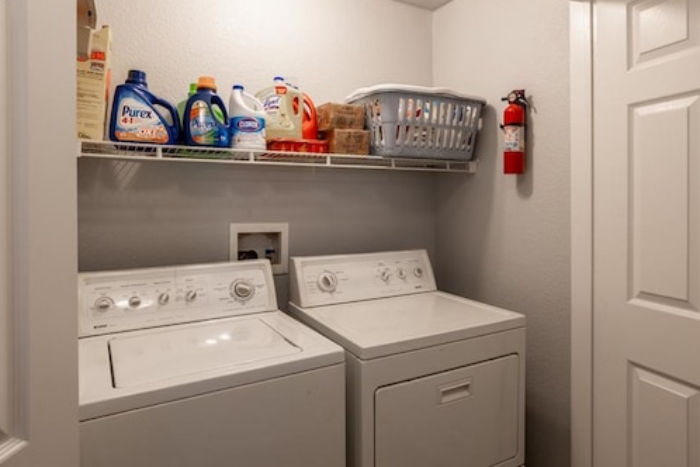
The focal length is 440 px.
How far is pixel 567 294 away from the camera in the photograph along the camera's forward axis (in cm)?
172

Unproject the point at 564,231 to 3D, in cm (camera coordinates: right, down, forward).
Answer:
(85, -1, 171)

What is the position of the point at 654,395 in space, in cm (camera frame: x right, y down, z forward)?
(92, 49, 131)

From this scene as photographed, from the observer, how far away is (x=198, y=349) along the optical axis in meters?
1.36

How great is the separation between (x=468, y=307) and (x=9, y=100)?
160 cm

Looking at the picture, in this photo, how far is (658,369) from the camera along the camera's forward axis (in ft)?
4.22

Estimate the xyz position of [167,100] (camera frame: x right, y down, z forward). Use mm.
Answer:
(-723, -531, 1785)

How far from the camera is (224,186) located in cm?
191

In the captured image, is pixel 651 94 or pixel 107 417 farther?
pixel 651 94

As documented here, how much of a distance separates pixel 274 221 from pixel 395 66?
1042mm

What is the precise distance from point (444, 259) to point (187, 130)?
4.72 feet

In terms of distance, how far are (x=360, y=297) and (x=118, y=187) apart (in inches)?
41.4

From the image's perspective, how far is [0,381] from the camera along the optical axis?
0.63 meters

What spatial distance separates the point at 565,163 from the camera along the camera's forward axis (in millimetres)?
1692

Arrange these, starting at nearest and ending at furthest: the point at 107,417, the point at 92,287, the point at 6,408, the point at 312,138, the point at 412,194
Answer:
1. the point at 6,408
2. the point at 107,417
3. the point at 92,287
4. the point at 312,138
5. the point at 412,194

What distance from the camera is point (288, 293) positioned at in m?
1.99

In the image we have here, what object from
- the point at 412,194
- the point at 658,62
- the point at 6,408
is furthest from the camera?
the point at 412,194

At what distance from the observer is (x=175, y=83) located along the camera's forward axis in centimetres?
181

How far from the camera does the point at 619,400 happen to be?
4.66 feet

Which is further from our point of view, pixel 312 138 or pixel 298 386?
pixel 312 138

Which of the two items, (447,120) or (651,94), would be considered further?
(447,120)

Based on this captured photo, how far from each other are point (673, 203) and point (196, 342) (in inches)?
58.3

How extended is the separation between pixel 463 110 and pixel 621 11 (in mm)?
733
